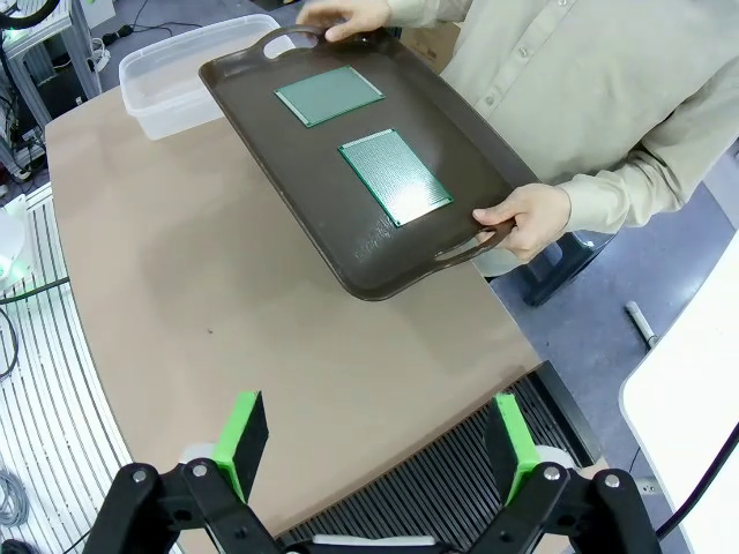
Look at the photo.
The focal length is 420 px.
What is the depth value of pixel (170, 323) in m? Roughly is fine. -> 0.6
how far is it pixel (154, 16) to pixel (191, 171)
Give it in m. Roughly is fine. -> 2.4
does pixel (166, 187) sit further than 1 m away from the lens -> No.
What's the range from the camera to pixel (191, 171) in m? Roughly is fine. -> 0.7
Pixel (170, 323) and pixel (620, 350): distance in m? Roughly is fine. -> 1.8
From this vantage point, how far off is pixel (154, 16) in m? Roughly is fine. -> 2.1
Any idea how far pixel (599, 349) is from pixel (618, 424) in m? Roughly is fine. -> 0.3
